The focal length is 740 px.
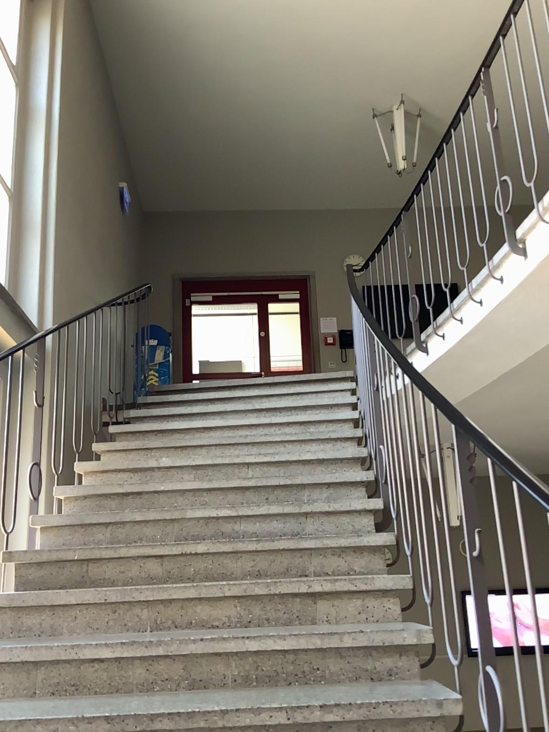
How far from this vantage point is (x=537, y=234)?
3264mm

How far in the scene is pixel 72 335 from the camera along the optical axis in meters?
4.26

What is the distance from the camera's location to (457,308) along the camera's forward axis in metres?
4.23

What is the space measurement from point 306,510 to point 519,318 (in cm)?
149

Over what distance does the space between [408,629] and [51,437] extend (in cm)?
210

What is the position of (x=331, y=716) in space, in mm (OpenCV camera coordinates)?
(155, 952, 2006)

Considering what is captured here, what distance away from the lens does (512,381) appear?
4678 millimetres

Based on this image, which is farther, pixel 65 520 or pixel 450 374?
pixel 450 374

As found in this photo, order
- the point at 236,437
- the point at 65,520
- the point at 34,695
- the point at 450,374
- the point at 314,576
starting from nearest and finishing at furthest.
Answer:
the point at 34,695 < the point at 314,576 < the point at 65,520 < the point at 236,437 < the point at 450,374

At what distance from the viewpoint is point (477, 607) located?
2005mm

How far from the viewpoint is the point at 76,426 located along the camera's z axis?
420 centimetres

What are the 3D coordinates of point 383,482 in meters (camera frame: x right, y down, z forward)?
(0.51, 0.54, 3.44)

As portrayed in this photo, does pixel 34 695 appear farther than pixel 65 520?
No

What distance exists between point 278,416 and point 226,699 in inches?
106

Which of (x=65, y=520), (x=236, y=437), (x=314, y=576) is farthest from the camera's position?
(x=236, y=437)

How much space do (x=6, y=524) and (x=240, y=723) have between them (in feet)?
4.97

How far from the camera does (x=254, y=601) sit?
105 inches

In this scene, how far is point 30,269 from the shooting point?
184 inches

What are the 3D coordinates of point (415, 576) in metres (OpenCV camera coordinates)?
(0.52, 0.77, 2.72)

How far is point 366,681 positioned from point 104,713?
31.0 inches

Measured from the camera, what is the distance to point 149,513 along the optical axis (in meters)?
3.57

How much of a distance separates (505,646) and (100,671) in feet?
4.09
